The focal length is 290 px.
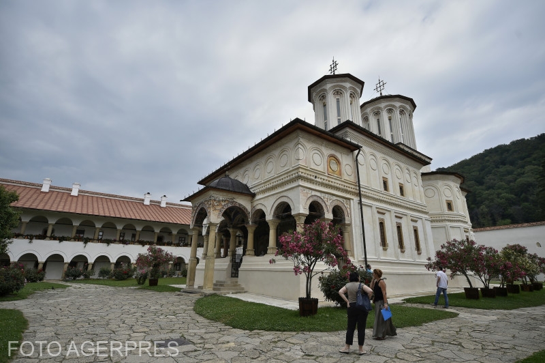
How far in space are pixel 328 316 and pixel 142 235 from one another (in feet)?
91.7

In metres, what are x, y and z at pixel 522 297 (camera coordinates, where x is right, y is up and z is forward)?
(11.12, -5.16, 12.73)

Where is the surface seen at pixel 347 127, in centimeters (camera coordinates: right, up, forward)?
(387, 281, 1487)

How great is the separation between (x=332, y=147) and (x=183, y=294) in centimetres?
967

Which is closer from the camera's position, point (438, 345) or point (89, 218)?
point (438, 345)

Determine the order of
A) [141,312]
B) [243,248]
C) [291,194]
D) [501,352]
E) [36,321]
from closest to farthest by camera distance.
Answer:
[501,352]
[36,321]
[141,312]
[291,194]
[243,248]

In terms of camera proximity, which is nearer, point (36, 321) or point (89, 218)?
point (36, 321)

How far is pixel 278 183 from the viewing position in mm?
13078

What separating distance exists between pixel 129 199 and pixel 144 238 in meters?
4.90

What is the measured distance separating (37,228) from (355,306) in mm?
31059

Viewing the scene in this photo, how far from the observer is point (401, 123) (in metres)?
22.3

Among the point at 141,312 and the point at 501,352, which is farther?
the point at 141,312

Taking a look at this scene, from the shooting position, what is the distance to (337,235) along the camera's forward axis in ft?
26.3

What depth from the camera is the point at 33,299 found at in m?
10.1

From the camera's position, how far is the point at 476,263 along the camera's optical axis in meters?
12.0

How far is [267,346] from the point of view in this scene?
486 cm

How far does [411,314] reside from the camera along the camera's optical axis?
26.0 feet

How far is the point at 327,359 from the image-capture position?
13.9ft

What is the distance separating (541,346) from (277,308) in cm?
571

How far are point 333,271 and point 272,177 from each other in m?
5.93

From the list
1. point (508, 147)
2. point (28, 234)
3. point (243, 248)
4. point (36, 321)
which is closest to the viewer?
point (36, 321)

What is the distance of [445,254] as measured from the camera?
12758 mm

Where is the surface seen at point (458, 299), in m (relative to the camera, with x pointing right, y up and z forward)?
(7.70, -4.88, 11.89)
